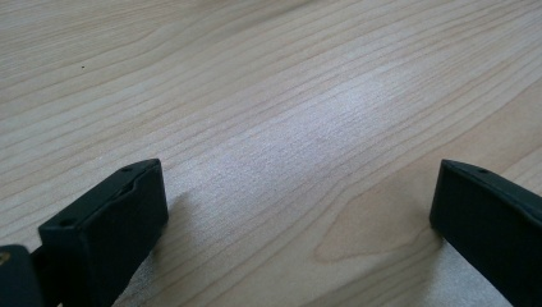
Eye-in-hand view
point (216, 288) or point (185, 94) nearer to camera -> point (216, 288)
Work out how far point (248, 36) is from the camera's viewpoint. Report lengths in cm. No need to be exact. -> 14
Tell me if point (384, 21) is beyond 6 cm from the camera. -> yes
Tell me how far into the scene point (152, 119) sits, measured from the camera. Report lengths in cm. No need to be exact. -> 11
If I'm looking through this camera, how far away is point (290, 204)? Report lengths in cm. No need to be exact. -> 10
